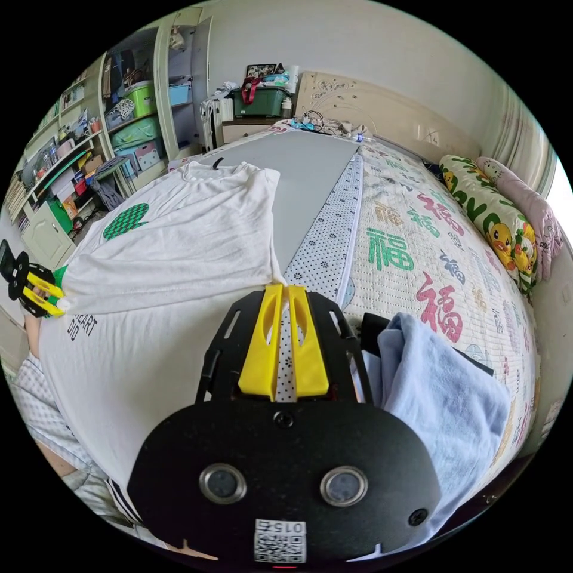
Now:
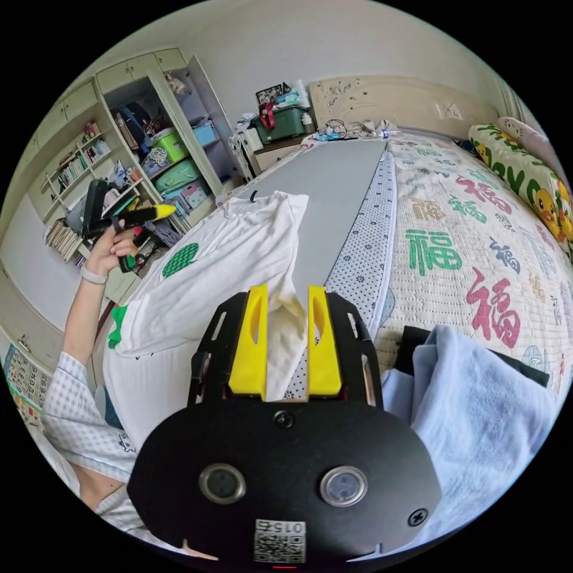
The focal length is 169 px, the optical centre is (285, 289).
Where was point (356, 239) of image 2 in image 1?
[321, 227]
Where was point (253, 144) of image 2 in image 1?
[224, 114]
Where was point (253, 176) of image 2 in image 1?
[215, 147]
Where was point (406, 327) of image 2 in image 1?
[366, 314]
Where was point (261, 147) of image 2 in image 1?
[231, 119]
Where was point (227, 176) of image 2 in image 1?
[186, 142]
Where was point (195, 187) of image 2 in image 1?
[150, 148]
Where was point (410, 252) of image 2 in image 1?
[370, 248]
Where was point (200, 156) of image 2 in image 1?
[166, 116]
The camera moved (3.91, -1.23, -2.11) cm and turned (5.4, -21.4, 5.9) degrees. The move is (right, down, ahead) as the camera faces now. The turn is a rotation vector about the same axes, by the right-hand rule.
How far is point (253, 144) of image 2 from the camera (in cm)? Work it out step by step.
Match in image 1: (224, 114)
Lens distortion: too large to triangulate
Depth by eye ~ 171.8 cm
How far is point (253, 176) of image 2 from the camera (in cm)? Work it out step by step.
Match in image 1: (215, 147)
Lens distortion: too large to triangulate
Depth by eye ~ 212.1 cm
